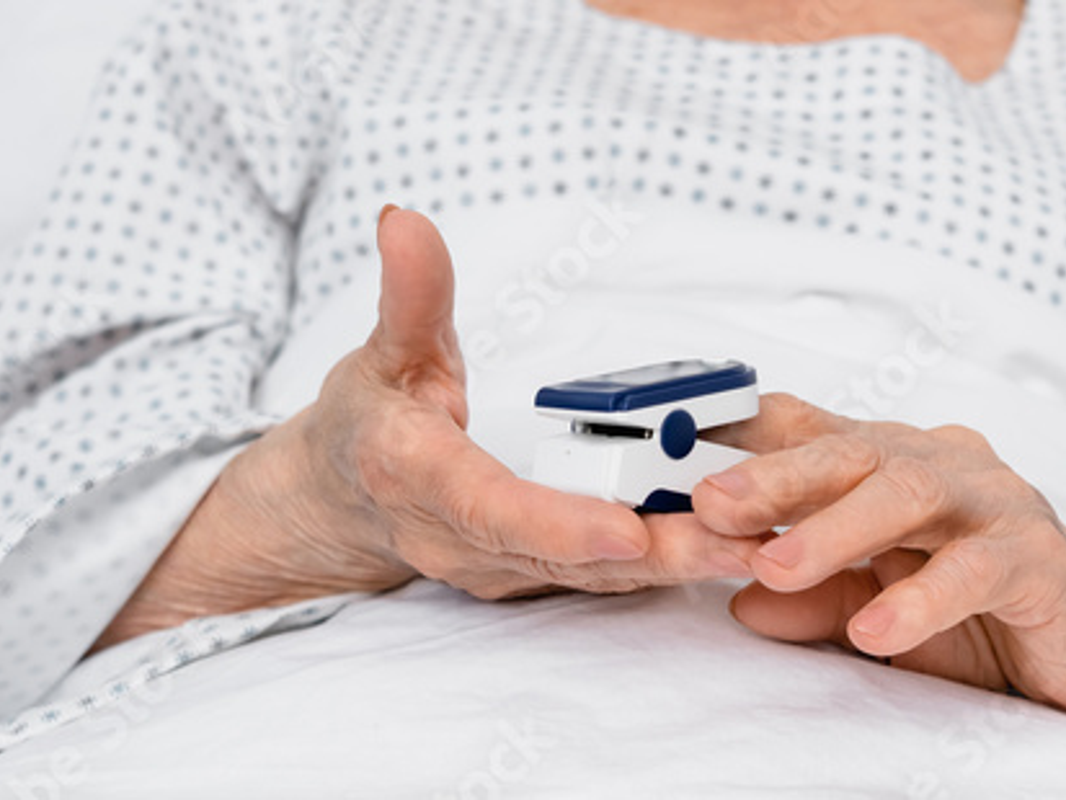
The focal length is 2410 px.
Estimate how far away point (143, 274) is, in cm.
88.7
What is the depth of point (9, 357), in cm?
86.6
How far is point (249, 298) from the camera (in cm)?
89.4
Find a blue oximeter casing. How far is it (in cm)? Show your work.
Pixel: (643, 432)
Edge pixels: (535, 460), (757, 398)
Size in the image = sqrt((757 - 535)^2 + (460 - 398)^2) = 230 px
Actual size: about 5.8 cm
Distance = focal length * actual size / size in the image = 2410 * 5.8 / 230 = 60.8 cm
